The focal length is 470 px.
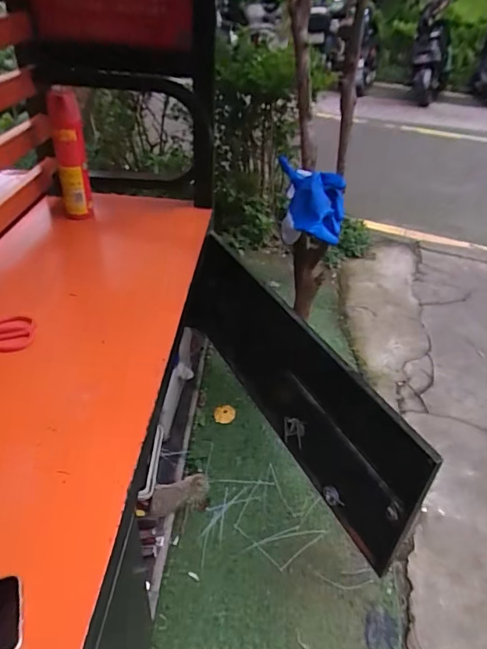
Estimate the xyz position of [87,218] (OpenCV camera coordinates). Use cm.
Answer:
(-37.5, -25.3, 111.9)

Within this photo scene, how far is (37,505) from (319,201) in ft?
2.189

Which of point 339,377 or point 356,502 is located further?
point 339,377

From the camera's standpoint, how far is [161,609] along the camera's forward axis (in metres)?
0.900

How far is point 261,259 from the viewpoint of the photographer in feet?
6.808

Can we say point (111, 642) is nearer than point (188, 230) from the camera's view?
Yes

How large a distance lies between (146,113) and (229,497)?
1.956 m

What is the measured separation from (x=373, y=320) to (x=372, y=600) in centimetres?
105.5

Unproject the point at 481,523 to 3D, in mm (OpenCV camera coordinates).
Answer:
(554, 463, 1085)

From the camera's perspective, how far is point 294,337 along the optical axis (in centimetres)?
126.9

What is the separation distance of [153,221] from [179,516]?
735 millimetres

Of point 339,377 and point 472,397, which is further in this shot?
point 472,397

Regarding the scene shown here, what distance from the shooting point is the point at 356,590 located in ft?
3.086

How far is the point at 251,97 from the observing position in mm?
1970

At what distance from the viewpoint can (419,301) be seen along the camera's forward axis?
1.981 metres

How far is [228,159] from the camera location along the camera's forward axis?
84.75 inches

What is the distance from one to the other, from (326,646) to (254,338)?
732 millimetres

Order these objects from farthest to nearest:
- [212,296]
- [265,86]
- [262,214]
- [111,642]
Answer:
[262,214] > [265,86] > [212,296] > [111,642]

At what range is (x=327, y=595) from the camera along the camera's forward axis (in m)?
0.936

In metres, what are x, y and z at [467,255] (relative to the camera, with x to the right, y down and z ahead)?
(1.137, -0.351, 2.376)

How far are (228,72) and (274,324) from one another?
1.124 m

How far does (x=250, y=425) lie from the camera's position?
1.231 meters

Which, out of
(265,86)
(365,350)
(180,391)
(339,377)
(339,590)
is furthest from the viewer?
(265,86)
